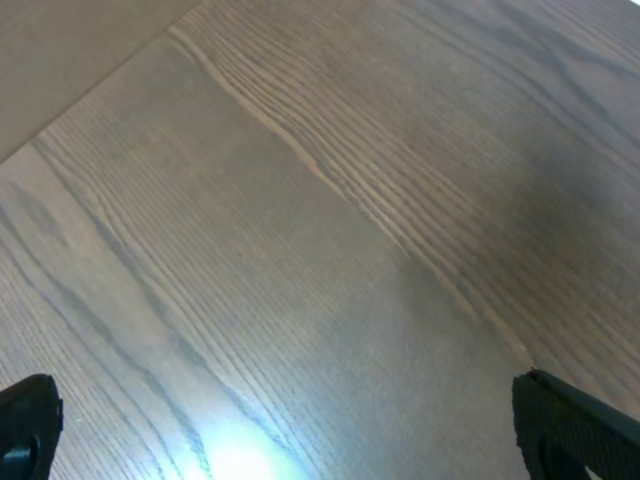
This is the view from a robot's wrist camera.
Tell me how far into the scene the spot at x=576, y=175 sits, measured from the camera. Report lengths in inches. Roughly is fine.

~16 in

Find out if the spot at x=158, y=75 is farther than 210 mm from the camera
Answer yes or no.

yes

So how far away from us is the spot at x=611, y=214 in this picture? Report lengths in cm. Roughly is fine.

~38 cm

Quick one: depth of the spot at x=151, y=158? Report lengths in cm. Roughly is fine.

~44 cm

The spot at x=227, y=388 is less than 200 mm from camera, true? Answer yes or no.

no

